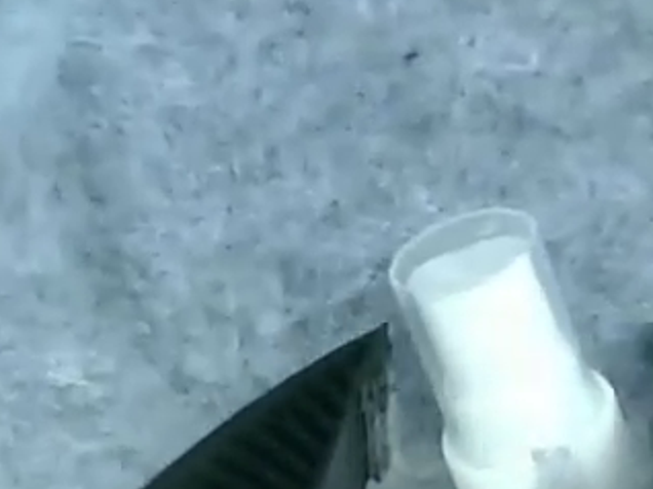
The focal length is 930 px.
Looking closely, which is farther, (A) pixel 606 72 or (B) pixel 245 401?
(B) pixel 245 401

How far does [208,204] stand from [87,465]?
0.152 feet

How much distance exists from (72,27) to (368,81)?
0.03 metres

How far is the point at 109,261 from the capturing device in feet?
0.39

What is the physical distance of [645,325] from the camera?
0.11m

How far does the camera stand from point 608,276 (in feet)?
0.36

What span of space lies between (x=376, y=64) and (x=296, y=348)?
0.04 meters

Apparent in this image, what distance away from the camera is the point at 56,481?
13.7 cm

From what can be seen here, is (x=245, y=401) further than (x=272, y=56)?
Yes

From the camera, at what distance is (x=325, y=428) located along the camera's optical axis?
10.8 centimetres

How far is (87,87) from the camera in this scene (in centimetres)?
10.8

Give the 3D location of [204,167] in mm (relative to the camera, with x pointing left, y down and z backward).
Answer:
(14, -9, -111)

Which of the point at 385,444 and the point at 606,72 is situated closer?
the point at 606,72

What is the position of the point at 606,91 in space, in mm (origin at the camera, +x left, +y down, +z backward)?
(-31, -17, -99)

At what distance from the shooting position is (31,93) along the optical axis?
0.11 meters

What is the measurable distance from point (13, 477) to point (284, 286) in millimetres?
53

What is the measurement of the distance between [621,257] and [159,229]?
0.06 m

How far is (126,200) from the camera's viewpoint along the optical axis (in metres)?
0.11

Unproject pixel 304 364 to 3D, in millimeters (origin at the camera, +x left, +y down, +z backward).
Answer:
(3, 16, -122)

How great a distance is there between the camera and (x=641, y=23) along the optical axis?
0.312ft
